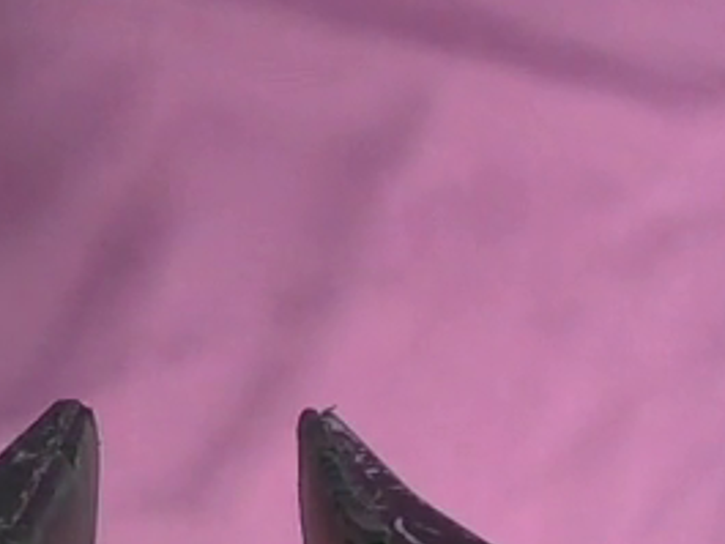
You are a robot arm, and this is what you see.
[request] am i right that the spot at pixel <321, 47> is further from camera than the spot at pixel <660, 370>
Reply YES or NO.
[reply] NO
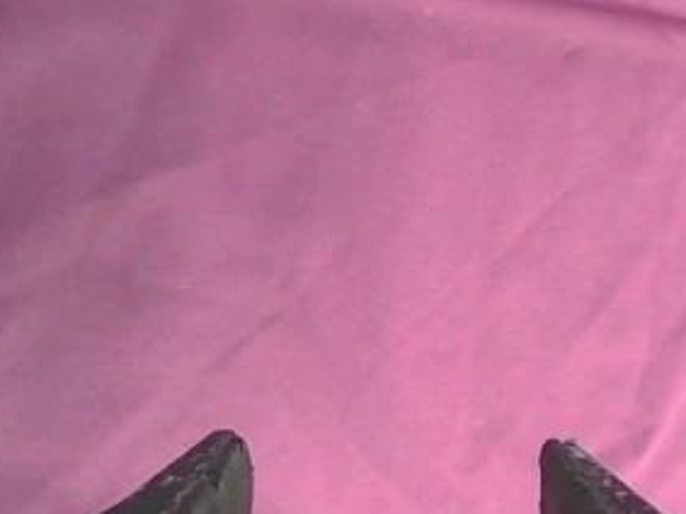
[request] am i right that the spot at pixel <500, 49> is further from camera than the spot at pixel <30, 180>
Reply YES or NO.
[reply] YES
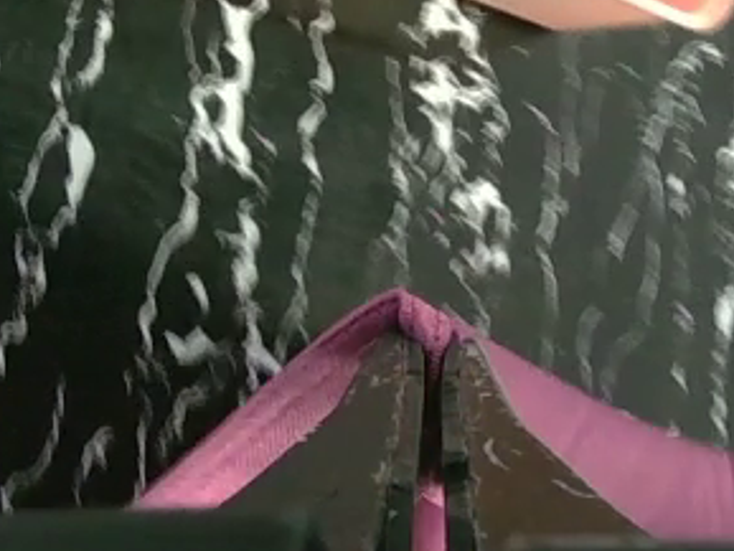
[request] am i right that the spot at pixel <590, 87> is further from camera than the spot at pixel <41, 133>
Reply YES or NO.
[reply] YES
